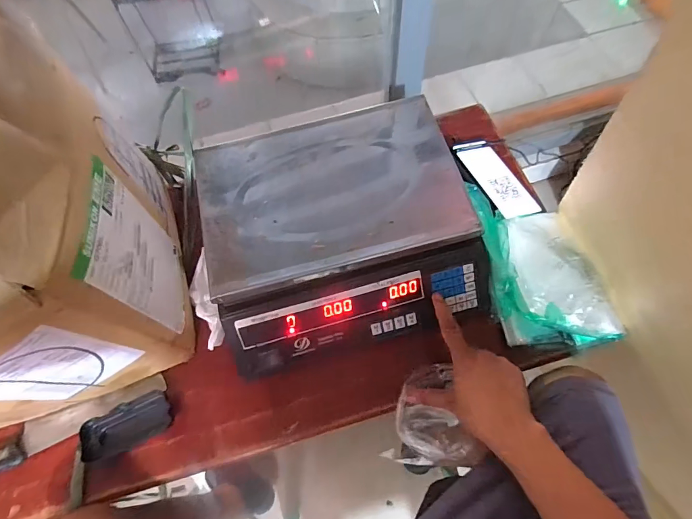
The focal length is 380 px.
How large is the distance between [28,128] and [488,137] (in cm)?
63.2

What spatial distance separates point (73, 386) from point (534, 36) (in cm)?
183.3

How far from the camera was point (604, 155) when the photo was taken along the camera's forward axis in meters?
0.430

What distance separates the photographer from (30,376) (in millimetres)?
357

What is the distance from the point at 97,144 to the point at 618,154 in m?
0.551

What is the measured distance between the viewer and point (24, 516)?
469 mm

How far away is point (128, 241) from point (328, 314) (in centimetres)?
24.2

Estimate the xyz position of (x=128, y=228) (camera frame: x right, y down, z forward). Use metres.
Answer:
(-0.236, -0.033, 0.412)

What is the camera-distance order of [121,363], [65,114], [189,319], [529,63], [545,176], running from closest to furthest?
[65,114], [121,363], [189,319], [545,176], [529,63]

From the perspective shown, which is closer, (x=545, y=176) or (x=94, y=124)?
(x=94, y=124)

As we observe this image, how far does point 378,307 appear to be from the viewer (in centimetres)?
49.0

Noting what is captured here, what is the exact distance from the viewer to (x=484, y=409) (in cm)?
41.2

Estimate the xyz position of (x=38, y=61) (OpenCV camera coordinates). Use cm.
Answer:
(-28.3, -18.2, 35.0)

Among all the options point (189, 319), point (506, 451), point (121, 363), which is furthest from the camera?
point (189, 319)

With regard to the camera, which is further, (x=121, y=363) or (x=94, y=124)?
(x=121, y=363)

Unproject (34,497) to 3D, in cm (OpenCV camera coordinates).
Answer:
(-39.0, 29.7, 47.6)

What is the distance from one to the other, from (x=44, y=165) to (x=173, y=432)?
363mm

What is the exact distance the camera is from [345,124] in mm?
547

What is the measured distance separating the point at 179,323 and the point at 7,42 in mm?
326

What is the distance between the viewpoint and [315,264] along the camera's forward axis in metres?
0.467

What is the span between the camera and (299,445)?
2.831 ft

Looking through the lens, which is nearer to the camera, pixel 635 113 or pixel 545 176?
pixel 635 113

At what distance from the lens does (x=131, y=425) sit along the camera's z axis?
1.635ft
